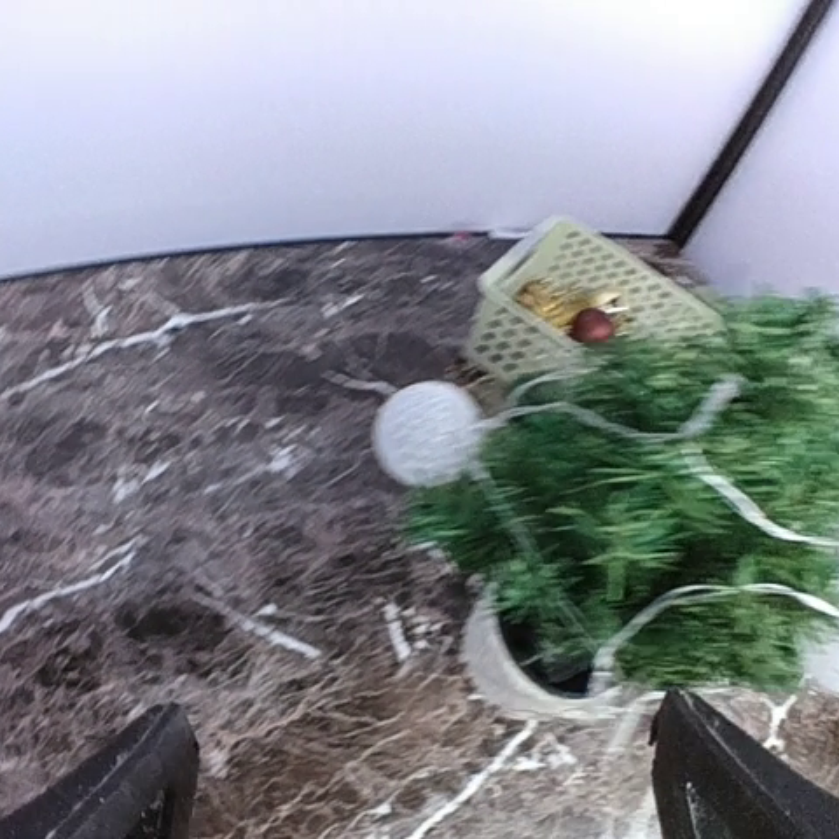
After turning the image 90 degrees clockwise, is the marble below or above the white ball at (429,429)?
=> above
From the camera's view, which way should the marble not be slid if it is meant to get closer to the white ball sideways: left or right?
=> left
